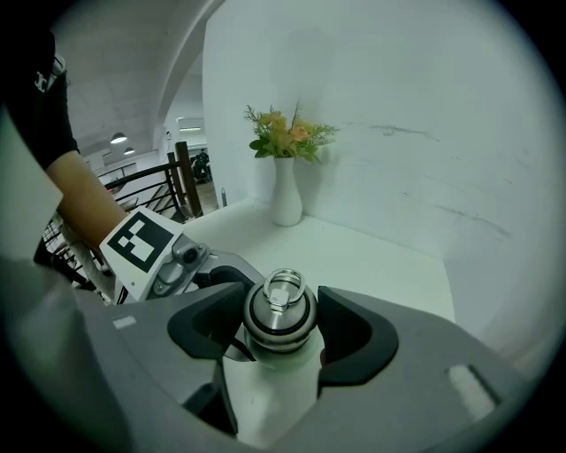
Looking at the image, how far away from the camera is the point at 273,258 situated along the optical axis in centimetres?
30.0

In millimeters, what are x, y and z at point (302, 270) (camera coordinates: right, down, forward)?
(39, 98, 266)

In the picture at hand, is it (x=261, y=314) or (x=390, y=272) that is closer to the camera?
(x=261, y=314)

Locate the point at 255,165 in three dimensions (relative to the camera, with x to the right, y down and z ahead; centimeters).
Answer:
(-12.4, -25.3, 54.5)

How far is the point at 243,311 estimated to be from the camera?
0.263ft

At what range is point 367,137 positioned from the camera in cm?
25.9

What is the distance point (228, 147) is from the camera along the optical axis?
613mm

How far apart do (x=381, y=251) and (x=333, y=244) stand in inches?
5.00

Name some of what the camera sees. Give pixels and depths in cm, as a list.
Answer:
- steel screw lid (279, 316): 7.3 cm

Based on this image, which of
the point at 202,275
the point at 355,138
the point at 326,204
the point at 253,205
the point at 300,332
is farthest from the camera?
the point at 253,205

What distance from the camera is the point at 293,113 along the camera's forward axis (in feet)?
1.129

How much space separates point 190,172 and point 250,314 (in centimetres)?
233.1

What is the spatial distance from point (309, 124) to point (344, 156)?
0.124m

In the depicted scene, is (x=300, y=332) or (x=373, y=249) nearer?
(x=300, y=332)

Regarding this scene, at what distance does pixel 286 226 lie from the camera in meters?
0.418

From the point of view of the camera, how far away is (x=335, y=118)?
28.2 centimetres

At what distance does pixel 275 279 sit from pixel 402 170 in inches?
14.10

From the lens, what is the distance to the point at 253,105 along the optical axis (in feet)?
1.352
